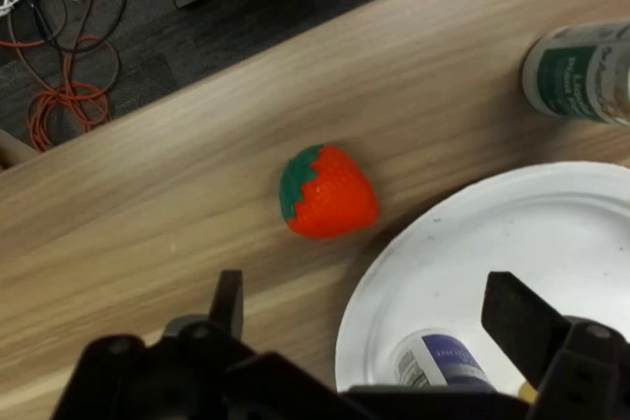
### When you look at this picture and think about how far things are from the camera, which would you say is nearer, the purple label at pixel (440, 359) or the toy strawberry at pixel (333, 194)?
The toy strawberry.

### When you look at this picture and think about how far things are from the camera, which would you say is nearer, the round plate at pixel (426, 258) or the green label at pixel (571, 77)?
The green label.

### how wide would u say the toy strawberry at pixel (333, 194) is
Approximately 4.3 cm.

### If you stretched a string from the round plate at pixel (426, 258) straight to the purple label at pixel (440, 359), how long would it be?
Approximately 5.4 cm.

